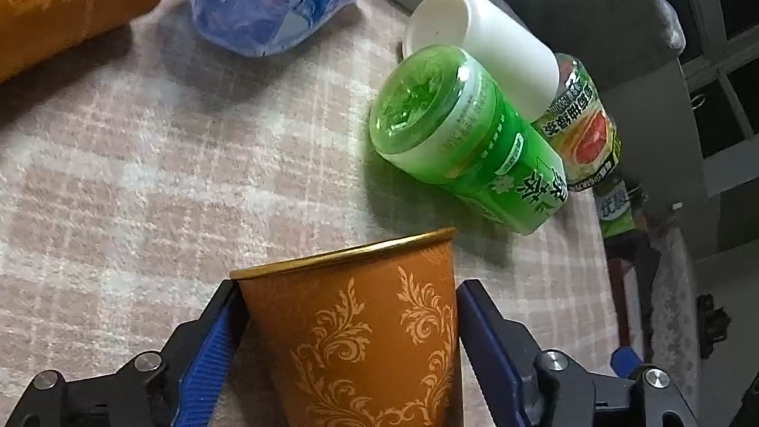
(1) I'd like the distance from the camera to the green bottle. Tell me briefly.
Solution: Approximately 150 mm.
(2) How much distance separates the camera from the orange patterned cup at <357, 326>? Answer in a sentence.
Solution: I'd say 86 mm.
(3) Determine whether the green bottle is narrower than 20 mm. Yes or no?
Solution: no
(4) The white cup at <459, 17> is how far from the camera? Answer in a sentence.
Solution: Its depth is about 193 mm.
